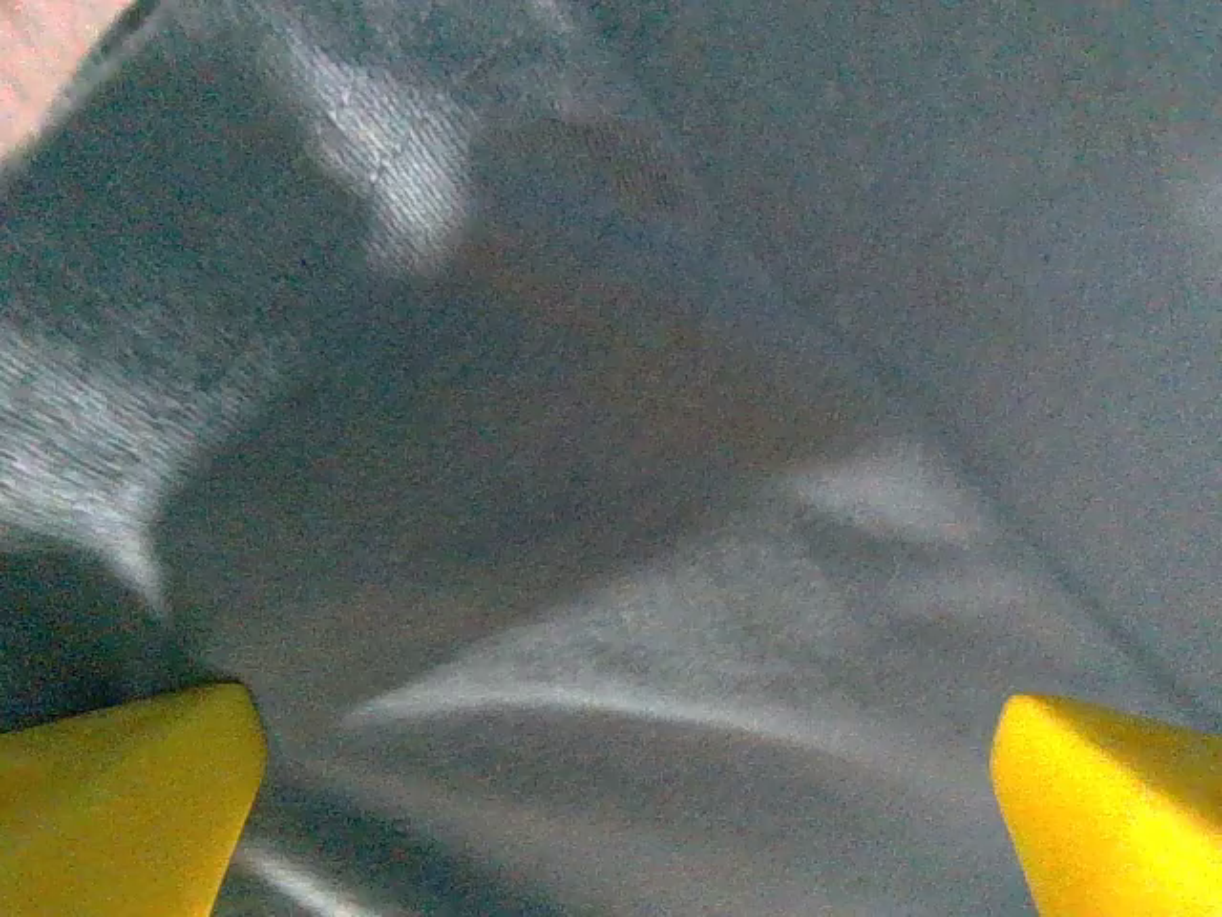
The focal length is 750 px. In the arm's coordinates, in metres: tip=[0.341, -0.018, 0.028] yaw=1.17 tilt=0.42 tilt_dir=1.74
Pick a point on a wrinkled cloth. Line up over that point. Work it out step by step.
Wrinkled cloth: at (634, 409)
Going straight down, the gripper lands at: (578, 661)
Gap right in the image ≈ 0.008 m
Gap up in the image ≈ 0.037 m
Image right, in the arm's axes = (cos(yaw), sin(yaw)) = (cos(1.17), sin(1.17)) = (0.390, 0.921)
Image up, in the arm's axes = (-sin(yaw), cos(yaw)) = (-0.921, 0.390)
Move = gap right * image right + gap up * image up = 0.008 * (0.390, 0.921) + 0.037 * (-0.921, 0.390) = (-0.031, 0.022) m
Target = tip + move = (0.341, -0.018) + (-0.031, 0.022) = (0.310, 0.004) m
Distance to move = sqrt((-0.031)^2 + 0.022^2) = 0.038 m
Lined up already (within 0.02 m)? 0.038 >= 0.02, so no
